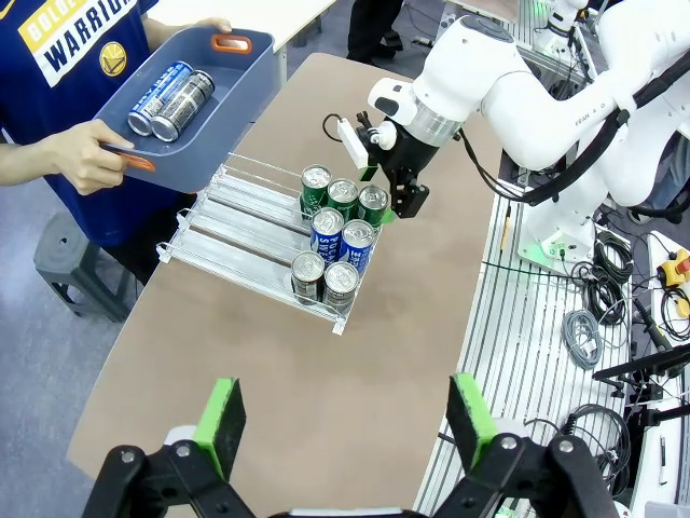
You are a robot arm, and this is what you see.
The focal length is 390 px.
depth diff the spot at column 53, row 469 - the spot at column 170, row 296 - 464 mm.
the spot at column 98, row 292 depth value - 1290 mm.
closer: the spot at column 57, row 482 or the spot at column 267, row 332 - The spot at column 267, row 332.
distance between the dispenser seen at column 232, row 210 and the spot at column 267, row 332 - 263 mm.
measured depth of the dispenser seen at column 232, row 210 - 758 mm.
